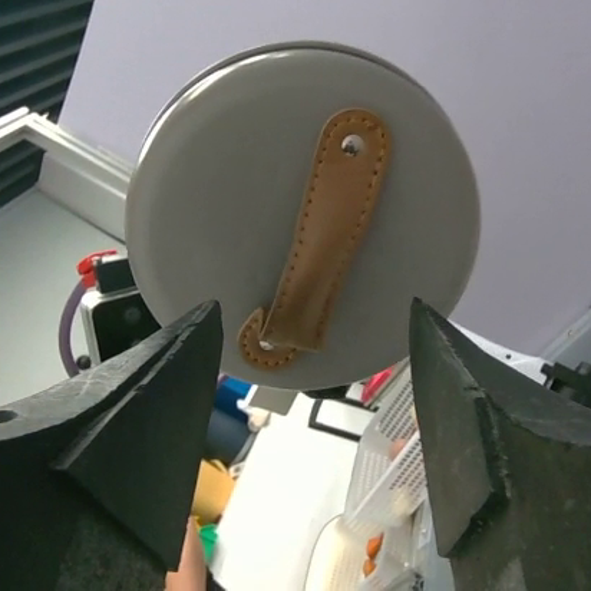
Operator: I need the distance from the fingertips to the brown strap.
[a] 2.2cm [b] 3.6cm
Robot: a
